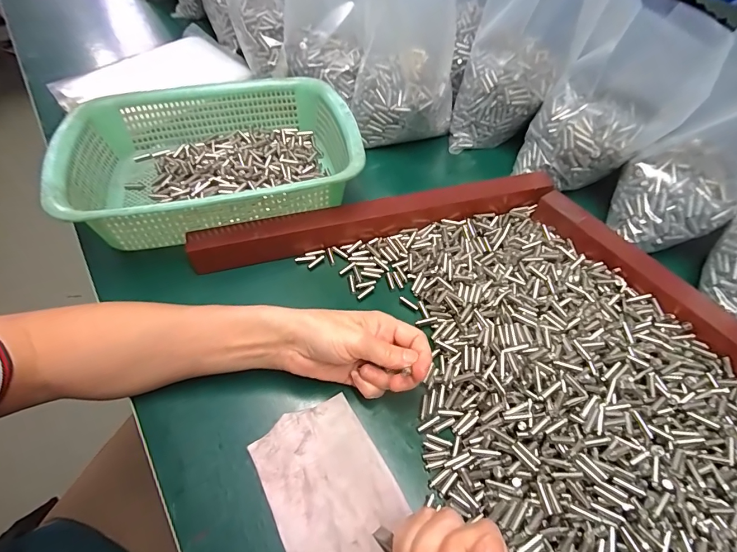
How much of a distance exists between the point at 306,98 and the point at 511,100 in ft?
0.844

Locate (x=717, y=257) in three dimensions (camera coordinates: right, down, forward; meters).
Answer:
(0.336, -0.018, 0.375)

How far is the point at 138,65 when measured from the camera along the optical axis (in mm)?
595

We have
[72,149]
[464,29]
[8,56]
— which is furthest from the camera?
[8,56]

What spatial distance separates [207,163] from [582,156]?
43.1 centimetres

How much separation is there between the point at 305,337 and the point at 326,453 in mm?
93

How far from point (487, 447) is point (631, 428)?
10.9 cm

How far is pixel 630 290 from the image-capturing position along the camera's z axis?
380 millimetres

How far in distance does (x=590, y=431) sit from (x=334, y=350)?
0.197m

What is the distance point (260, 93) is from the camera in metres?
0.494

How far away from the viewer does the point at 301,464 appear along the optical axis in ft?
0.960

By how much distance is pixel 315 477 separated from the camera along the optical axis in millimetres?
287

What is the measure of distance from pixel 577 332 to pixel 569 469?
0.113 m

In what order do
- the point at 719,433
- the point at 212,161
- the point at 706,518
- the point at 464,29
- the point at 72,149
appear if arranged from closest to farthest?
the point at 706,518 → the point at 719,433 → the point at 72,149 → the point at 212,161 → the point at 464,29

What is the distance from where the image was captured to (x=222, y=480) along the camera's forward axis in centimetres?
29.0

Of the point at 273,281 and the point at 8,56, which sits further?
the point at 8,56

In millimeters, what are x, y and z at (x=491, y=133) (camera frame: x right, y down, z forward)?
(164, -190, 517)

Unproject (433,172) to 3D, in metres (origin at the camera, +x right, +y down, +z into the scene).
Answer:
(0.090, -0.144, 0.540)

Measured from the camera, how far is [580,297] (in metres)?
0.365

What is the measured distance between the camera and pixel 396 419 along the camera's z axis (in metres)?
0.321

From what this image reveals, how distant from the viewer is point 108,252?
1.234ft

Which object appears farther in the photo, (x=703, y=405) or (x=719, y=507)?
(x=703, y=405)
